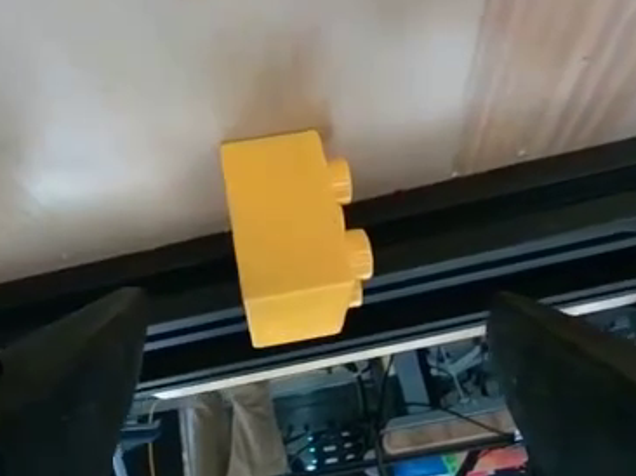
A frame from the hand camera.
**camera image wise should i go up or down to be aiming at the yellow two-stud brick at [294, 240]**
The answer is up.

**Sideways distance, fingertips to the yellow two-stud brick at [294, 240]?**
Something like 0.5 centimeters to the left.

